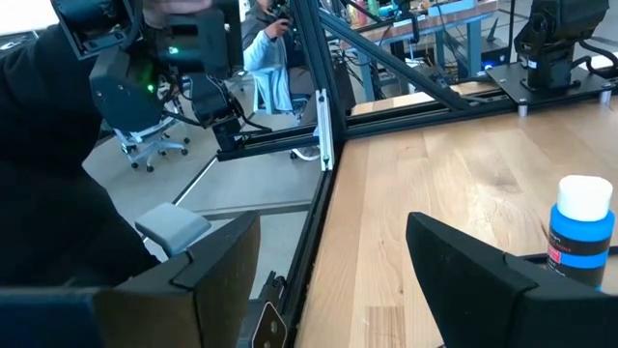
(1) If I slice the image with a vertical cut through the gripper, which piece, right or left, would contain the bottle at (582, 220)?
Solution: right
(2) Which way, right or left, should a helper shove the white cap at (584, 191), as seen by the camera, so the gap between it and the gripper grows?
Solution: right
